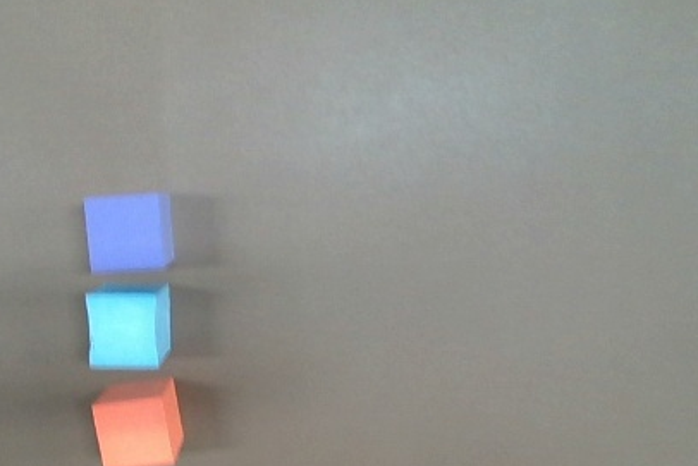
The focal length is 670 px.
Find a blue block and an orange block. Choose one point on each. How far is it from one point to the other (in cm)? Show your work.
Blue block: at (128, 224), depth ≈ 52.3 cm
Orange block: at (140, 429), depth ≈ 56.7 cm
Difference across the image ≈ 16.8 cm
Depth difference = 56.7 − 52.3 = 4.4 cm
Distance = √(difference across the image² + depth difference²) = √(16.8² + 4.4²) = 17.4 cm
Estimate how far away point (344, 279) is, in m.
0.598
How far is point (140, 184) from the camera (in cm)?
58.7
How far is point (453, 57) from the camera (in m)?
0.554
